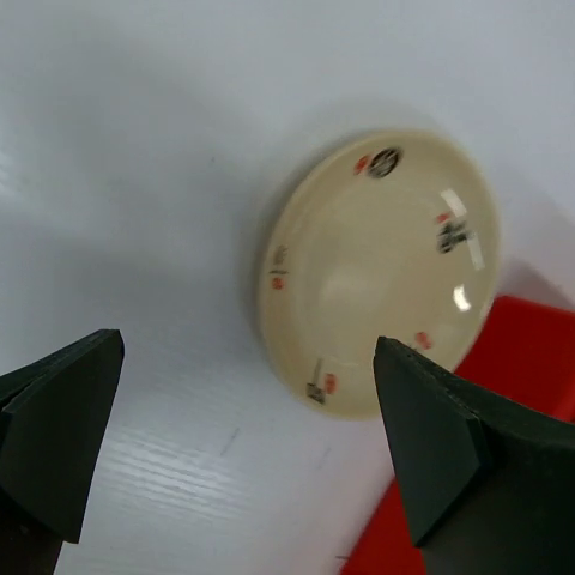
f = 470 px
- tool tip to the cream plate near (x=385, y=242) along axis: 10 centimeters.
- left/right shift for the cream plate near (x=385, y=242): Right: 7 centimeters.
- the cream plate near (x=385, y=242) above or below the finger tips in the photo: Above.
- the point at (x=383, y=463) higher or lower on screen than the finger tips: Lower.
